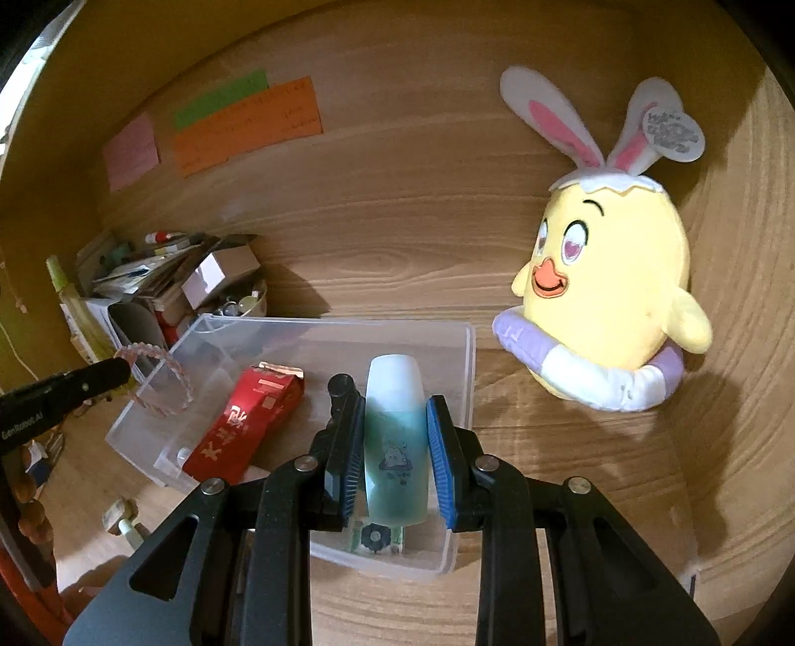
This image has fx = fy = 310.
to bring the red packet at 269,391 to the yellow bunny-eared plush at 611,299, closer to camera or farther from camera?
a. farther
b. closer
b. closer
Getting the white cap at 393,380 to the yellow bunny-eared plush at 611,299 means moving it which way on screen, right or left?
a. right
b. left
a. right
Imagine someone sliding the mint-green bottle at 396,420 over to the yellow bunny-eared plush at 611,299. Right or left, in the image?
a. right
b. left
a. right
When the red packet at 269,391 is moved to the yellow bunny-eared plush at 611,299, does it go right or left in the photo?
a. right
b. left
a. right
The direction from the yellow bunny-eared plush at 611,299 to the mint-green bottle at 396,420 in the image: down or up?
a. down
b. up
a. down
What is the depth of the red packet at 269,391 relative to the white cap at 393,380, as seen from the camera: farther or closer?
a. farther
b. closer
a. farther
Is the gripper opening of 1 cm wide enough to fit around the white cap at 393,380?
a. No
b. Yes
a. No
